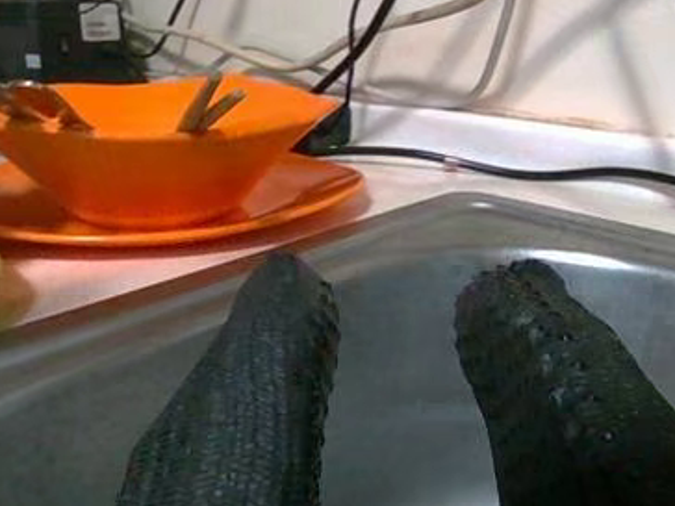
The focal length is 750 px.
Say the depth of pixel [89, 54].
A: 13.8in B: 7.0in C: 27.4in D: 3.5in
C
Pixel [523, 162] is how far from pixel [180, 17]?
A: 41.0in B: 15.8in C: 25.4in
B
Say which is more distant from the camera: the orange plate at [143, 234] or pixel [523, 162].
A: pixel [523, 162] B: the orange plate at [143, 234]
A
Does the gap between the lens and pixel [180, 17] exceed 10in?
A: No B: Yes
B
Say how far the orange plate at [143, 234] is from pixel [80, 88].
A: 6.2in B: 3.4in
A
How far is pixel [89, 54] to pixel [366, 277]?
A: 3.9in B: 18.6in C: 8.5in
B
